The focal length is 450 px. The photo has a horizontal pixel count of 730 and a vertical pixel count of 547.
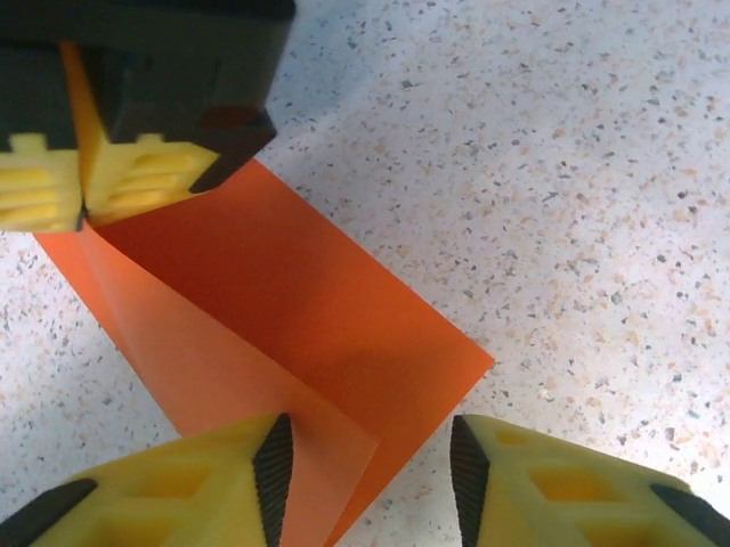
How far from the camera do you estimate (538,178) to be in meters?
0.149

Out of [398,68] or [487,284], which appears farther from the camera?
[398,68]

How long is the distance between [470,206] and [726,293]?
79 millimetres

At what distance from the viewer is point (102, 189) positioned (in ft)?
0.262

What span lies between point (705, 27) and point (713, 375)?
0.365ft

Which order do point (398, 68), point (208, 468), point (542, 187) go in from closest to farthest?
point (208, 468) < point (542, 187) < point (398, 68)

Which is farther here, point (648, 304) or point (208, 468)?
point (648, 304)

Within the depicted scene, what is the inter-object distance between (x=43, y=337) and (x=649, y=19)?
0.877 feet

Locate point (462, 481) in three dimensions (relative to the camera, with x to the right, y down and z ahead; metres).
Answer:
(0.019, 0.040, 0.084)

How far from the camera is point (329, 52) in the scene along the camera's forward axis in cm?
18.1

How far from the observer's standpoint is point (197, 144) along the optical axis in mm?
70

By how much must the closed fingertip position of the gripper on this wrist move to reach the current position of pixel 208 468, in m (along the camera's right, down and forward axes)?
(-0.026, -0.004, -0.025)

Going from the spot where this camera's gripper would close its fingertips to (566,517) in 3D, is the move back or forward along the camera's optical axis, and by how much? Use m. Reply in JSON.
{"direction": "back", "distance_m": 0.037}

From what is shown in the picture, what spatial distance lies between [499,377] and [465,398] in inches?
0.49

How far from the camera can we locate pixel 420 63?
16.9 cm

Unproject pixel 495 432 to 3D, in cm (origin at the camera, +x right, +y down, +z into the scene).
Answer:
(2.3, 2.9, 7.9)

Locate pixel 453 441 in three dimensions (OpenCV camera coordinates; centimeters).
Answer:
(1.8, 3.5, 9.2)

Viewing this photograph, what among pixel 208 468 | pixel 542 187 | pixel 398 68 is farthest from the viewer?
pixel 398 68

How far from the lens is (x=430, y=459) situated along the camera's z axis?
141mm

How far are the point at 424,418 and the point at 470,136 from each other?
0.098 metres

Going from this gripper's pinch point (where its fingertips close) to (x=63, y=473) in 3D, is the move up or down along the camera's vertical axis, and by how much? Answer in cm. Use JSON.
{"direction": "down", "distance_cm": 4.7}

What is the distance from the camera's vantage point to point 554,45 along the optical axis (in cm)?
15.6

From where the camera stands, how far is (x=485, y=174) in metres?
0.154

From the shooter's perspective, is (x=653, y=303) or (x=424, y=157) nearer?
(x=653, y=303)

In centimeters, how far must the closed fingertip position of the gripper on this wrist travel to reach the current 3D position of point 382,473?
5.4

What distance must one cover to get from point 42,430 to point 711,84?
279mm

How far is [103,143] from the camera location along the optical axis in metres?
0.062
